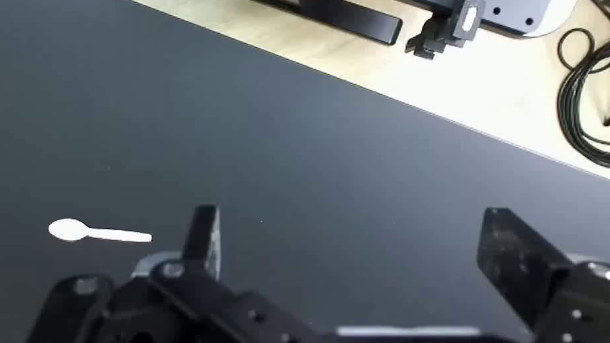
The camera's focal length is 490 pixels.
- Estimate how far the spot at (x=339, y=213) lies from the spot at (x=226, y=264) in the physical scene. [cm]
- 17.4 cm
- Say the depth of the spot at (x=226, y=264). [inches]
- 26.8 in
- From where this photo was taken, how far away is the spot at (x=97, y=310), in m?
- 0.097 m
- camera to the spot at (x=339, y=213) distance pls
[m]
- 0.659 m
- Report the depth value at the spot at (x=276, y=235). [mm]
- 669 mm
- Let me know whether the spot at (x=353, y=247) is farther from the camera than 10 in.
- Yes
